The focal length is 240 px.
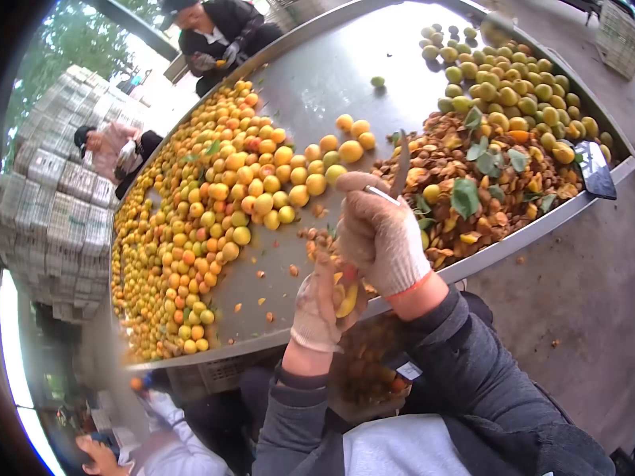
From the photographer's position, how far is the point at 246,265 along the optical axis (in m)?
0.58

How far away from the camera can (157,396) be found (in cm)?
56.8

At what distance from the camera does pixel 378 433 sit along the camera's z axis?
24.8 cm

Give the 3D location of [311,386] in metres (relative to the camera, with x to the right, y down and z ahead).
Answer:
(-0.013, 0.193, 0.277)

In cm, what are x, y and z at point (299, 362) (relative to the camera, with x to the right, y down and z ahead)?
(-2.5, 14.9, 26.8)

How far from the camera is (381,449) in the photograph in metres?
0.20

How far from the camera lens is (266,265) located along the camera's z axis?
1.822 ft

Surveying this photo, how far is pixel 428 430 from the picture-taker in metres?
0.22

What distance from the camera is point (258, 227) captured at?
1.881ft

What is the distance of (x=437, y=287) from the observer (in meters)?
0.23

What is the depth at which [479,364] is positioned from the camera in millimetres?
205

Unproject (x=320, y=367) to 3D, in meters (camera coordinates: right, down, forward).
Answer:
(0.001, 0.162, 0.276)

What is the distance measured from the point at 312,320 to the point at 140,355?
41.89 inches

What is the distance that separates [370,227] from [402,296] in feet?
0.26
